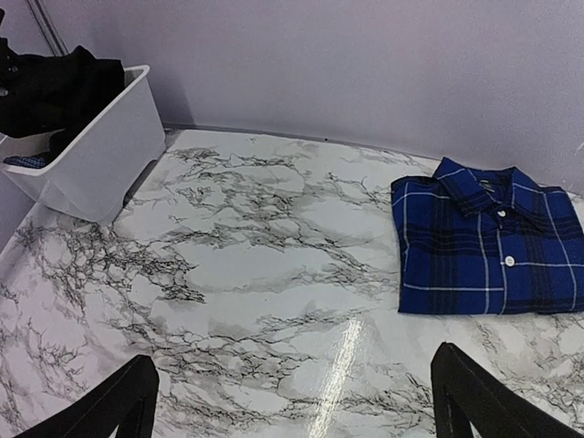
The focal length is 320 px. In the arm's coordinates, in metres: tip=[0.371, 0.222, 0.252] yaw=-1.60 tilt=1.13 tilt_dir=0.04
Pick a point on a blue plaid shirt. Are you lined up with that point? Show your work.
Blue plaid shirt: at (491, 241)
Where the gripper would land if lowered vertically: (320, 412)
Gap right in the image: about 0.225 m
Gap up in the image: about 0.162 m
Image right, in the arm's axes = (cos(yaw), sin(yaw)) = (cos(-1.60), sin(-1.60)) = (-0.029, -1.000)
Image up, in the arm's axes = (-sin(yaw), cos(yaw)) = (1.000, -0.029)
Move = gap right * image right + gap up * image up = 0.225 * (-0.029, -1.000) + 0.162 * (1.000, -0.029) = (0.155, -0.230) m
Goal = tip + move = (0.371, 0.222) + (0.155, -0.230) = (0.526, -0.008) m
Length of the move = sqrt(0.155^2 + (-0.230)^2) = 0.277 m
Lined up (within 0.02 m)? 0.277 >= 0.02, so no
